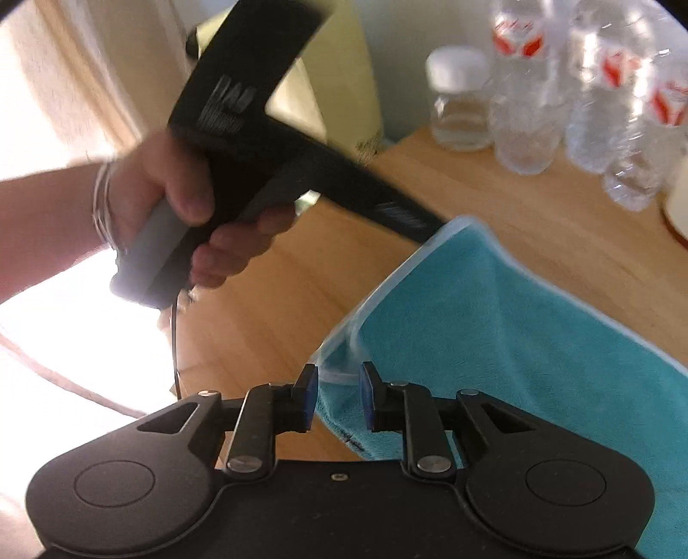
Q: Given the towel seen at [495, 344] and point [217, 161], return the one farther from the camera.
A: The towel seen at [495, 344]
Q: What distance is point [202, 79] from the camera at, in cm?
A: Approx. 9.2 cm
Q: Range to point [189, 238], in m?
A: Approx. 0.145 m
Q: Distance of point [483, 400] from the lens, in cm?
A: Approx. 8.1 cm
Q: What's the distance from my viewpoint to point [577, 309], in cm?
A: Approx. 18.7 cm
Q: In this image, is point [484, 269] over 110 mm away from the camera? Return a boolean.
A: True
